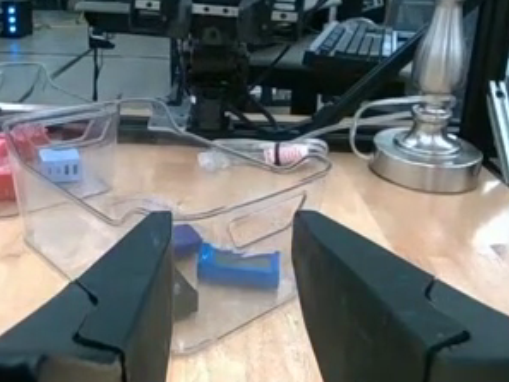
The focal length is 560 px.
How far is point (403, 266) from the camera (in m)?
0.079
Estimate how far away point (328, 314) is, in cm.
8.7
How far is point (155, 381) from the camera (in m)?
0.080
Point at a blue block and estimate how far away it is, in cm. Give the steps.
Pixel: (227, 269)
Edges: (197, 262), (277, 271)
Size in the image = sqrt((277 - 197)^2 + (271 - 262)^2) = 81 px
True size: about 6.5 cm
Distance = focal length * true size / size in the image = 560 * 6.5 / 81 = 44.9 cm
